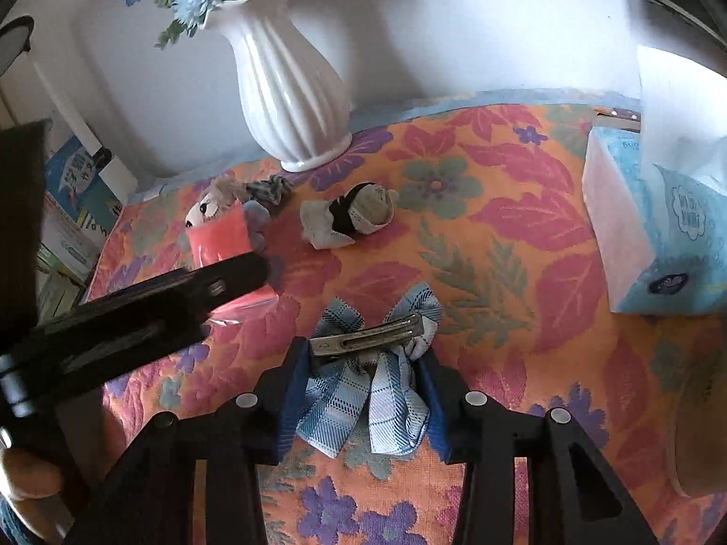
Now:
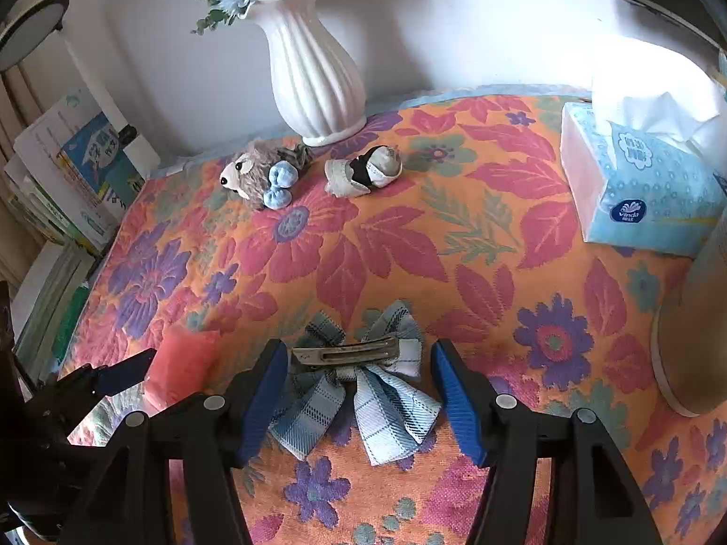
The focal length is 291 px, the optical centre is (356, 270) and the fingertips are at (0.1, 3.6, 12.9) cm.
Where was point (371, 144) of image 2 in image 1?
[357, 173]
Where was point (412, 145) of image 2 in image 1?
[405, 173]
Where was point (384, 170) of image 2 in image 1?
[370, 217]
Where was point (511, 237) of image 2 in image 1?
[524, 308]
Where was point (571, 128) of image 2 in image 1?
[602, 163]
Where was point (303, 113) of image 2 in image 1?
[277, 135]
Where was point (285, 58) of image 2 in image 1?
[253, 71]
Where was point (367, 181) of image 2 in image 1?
[351, 230]
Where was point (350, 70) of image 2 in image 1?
[330, 81]
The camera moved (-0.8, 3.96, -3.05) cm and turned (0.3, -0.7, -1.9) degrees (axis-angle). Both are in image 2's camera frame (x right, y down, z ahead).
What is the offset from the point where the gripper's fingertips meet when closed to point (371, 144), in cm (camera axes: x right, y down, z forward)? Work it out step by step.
Match in image 1: (357, 173)
Lens distortion: too large to triangulate
Depth ≈ 25.1 cm
Right of the camera ≈ 1.4 cm
Down from the camera ≈ -11.6 cm
From the fingertips = (right, down, depth) - fingertips = (1.4, -11.6, 25.1) - (0.1, 3.6, 12.9) = (1.3, -15.2, 12.2) cm
Is that point where the fingertips would close? no
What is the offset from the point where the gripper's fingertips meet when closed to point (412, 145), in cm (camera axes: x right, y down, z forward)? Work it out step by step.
Match in image 1: (405, 173)
Lens distortion: too large to triangulate
Depth ≈ 23.3 cm
Right of the camera ≈ 4.9 cm
Down from the camera ≈ -10.8 cm
From the fingertips = (right, down, depth) - fingertips = (4.9, -10.8, 23.3) - (0.1, 3.6, 12.9) = (4.8, -14.4, 10.4) cm
Is that point where the fingertips would close? no
